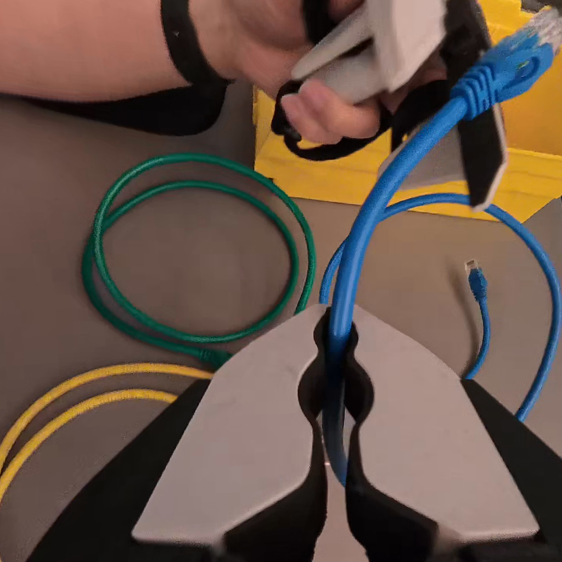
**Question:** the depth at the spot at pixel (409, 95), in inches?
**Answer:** That's 8.3 in.

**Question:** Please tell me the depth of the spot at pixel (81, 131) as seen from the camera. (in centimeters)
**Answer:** Approximately 41.4 cm.

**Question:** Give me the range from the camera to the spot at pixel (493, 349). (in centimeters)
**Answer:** The spot at pixel (493, 349) sits about 35.2 cm away.

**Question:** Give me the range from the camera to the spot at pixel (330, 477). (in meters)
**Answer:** I'd say 0.288 m.

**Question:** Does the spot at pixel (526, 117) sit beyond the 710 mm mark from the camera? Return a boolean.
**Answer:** False

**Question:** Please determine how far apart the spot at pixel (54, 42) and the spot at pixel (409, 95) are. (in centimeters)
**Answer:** About 23.4 cm apart.

